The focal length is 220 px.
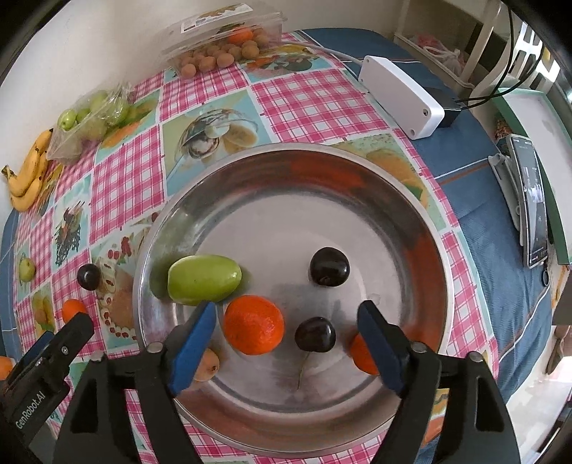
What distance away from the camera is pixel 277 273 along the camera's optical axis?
16.4 centimetres

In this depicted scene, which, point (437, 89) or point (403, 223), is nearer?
point (403, 223)

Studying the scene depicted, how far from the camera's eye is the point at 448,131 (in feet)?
0.630

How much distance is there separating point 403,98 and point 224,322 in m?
0.263

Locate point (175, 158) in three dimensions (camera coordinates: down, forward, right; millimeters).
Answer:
(-91, 197, -115)

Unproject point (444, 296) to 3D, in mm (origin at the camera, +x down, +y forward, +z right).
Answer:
(36, 121, 111)

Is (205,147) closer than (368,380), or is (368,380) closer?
(368,380)

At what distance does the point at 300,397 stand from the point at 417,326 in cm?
10.4

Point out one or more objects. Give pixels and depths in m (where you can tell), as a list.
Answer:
- green fruit [203,278]: 0.134 m
- white box [400,96]: 0.169 m
- dark plum [315,334]: 0.132 m
- steel bowl [286,150]: 0.153 m
- stand [505,185]

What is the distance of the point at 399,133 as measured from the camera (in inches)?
7.52

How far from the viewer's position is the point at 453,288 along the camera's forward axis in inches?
4.69

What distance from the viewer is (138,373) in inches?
2.09

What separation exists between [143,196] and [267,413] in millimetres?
232

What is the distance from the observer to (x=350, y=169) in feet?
0.498

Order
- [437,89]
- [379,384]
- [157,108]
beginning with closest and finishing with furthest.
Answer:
[379,384]
[437,89]
[157,108]

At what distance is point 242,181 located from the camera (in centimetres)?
16.5

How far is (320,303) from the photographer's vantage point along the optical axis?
15.6 cm

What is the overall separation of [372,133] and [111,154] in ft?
1.078
